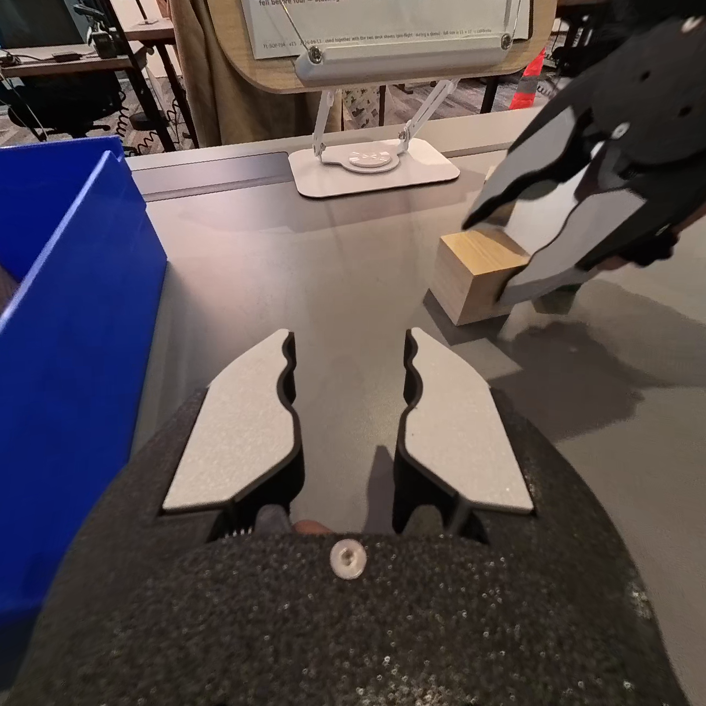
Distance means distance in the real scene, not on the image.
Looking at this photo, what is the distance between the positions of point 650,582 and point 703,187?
182 millimetres

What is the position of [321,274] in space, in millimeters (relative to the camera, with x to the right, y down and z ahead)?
(-30, -75, 283)

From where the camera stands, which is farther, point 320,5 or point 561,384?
point 320,5

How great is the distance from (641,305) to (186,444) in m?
0.338

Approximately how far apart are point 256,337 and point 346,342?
0.072 meters

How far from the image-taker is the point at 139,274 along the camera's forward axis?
0.747 feet

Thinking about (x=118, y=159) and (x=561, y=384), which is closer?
(x=561, y=384)

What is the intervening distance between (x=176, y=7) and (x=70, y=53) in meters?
1.029

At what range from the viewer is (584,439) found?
0.587 feet

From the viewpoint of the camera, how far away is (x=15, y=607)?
98 millimetres

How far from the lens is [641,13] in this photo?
0.095 metres

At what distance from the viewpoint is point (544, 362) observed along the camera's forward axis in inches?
8.44

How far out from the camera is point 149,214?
36.6 cm

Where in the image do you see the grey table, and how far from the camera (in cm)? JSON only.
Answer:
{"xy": [343, 267], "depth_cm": 29.0}

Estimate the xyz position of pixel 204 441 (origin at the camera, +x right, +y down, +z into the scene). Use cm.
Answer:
(-3.7, 2.2, 7.4)

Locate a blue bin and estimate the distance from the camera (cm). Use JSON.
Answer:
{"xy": [76, 324], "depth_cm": 14.5}

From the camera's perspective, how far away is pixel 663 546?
145 mm

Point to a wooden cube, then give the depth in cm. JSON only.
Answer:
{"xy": [473, 278], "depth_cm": 20.2}

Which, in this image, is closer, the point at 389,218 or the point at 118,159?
the point at 118,159

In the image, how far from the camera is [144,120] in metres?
2.234
